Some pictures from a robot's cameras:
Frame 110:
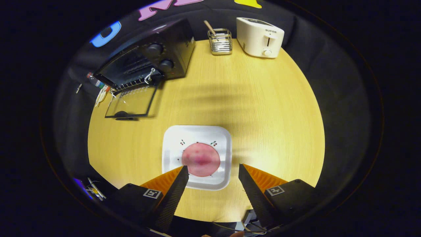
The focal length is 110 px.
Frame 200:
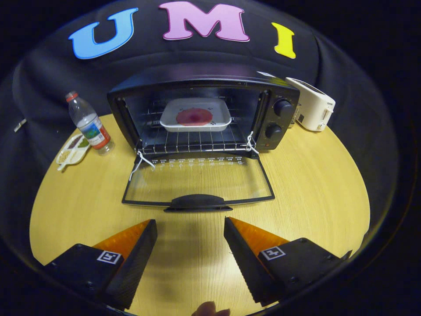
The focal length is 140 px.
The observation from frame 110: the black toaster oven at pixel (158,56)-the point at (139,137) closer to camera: The black toaster oven at pixel (158,56).
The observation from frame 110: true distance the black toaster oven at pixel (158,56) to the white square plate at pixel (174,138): 24 centimeters.
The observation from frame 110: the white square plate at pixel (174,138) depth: 25 centimeters.
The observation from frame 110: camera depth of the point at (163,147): 24 centimeters.
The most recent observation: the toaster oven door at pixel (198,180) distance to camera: 28 centimeters.
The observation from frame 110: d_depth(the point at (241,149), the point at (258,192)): 16 centimeters.
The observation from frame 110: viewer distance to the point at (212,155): 22 centimeters.
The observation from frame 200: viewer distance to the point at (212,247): 19 centimeters.
